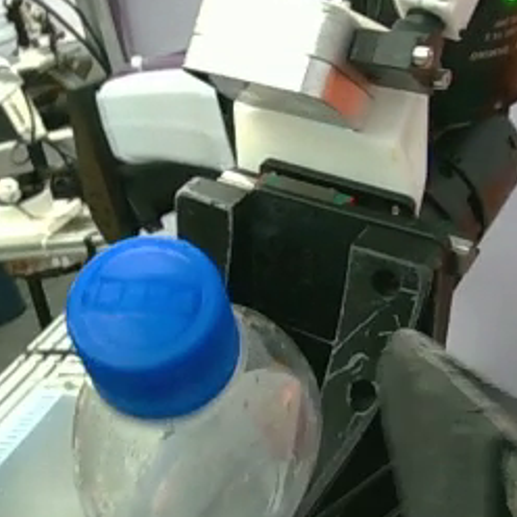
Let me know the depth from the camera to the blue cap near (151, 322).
around 144mm
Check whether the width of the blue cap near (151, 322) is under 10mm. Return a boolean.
false
